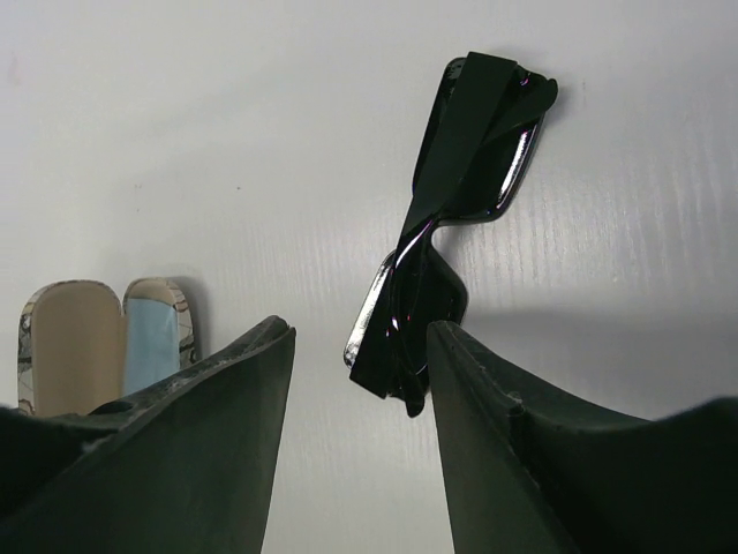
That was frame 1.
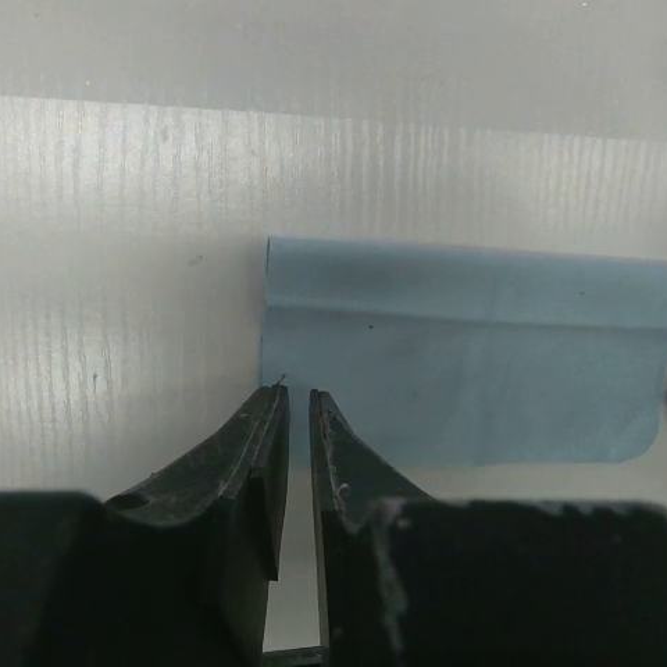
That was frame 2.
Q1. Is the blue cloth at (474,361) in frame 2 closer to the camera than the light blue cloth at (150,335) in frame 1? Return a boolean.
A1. True

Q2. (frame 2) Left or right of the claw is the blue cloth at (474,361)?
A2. Right

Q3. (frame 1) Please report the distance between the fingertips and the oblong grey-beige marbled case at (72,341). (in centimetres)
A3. Approximately 19.7 centimeters

